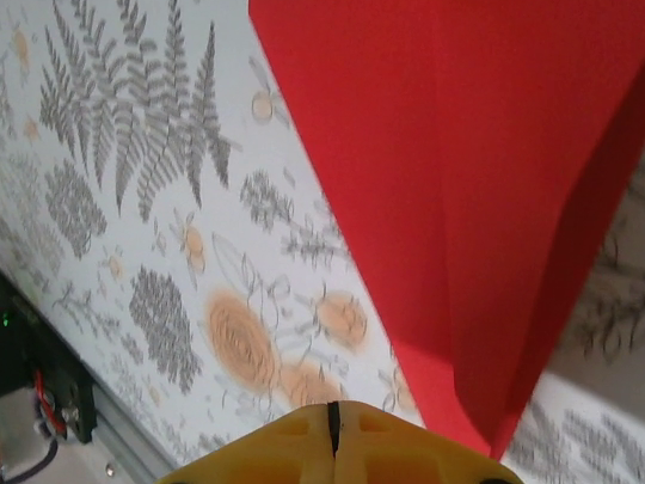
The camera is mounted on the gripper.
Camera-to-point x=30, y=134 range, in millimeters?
~265 mm
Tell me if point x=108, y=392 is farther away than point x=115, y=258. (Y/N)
Y
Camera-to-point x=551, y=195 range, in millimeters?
~84 mm
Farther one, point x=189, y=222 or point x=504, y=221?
point x=189, y=222
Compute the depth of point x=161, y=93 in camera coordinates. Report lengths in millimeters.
~168 mm
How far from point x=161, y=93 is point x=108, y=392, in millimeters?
~220 mm
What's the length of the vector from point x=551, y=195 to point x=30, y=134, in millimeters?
~281 mm
